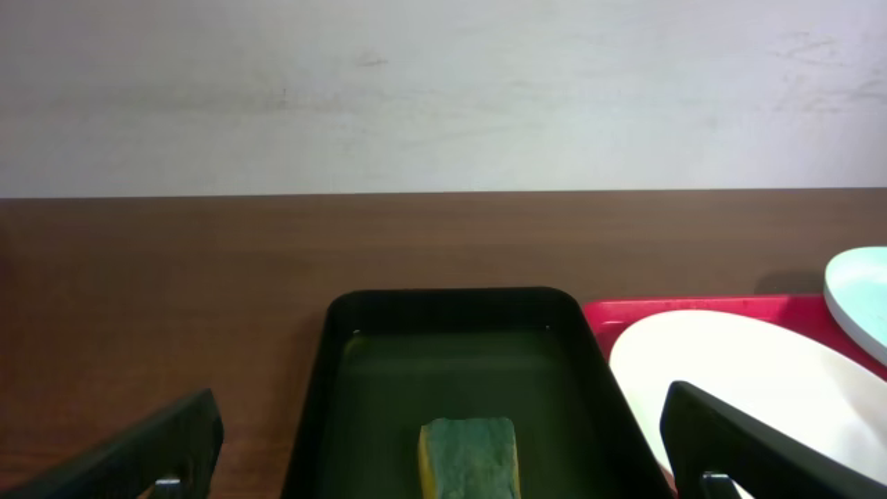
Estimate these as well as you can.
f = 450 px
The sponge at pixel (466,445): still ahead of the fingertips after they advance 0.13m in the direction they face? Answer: Nope.
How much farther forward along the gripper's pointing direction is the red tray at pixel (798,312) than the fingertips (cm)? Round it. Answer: About 25cm.
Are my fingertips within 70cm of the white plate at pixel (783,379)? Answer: Yep.
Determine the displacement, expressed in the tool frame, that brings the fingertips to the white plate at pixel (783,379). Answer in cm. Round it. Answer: Right by 25cm; down by 15cm; forward by 18cm.
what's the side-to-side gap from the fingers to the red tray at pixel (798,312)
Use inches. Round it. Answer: Right by 12in.
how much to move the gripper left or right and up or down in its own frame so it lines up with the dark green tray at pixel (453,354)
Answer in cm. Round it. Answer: Right by 1cm; down by 15cm.
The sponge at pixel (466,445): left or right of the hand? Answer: Right.
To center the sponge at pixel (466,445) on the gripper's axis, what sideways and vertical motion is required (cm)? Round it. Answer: Right by 1cm; down by 13cm.
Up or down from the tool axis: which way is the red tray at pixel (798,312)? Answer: Down.
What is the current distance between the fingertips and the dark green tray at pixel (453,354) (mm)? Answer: About 251mm.
